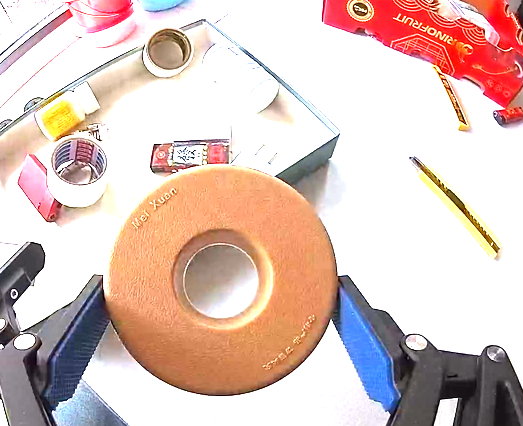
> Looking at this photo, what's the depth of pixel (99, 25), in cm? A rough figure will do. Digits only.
101
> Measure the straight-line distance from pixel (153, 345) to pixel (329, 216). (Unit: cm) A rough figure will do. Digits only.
18
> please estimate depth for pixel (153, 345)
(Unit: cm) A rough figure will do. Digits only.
9
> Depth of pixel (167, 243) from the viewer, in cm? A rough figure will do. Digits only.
10
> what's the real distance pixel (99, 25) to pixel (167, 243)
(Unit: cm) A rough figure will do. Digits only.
138
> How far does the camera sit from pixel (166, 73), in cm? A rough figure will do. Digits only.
27
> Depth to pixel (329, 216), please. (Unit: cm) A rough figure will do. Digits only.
24
